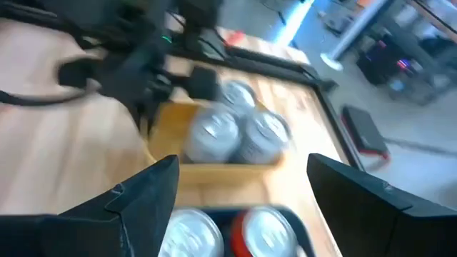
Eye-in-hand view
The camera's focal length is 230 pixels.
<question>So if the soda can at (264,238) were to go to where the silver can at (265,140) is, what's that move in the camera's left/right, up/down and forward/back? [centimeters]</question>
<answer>1.5 cm right, then 8.7 cm up, then 8.2 cm forward</answer>
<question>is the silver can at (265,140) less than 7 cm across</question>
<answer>yes</answer>
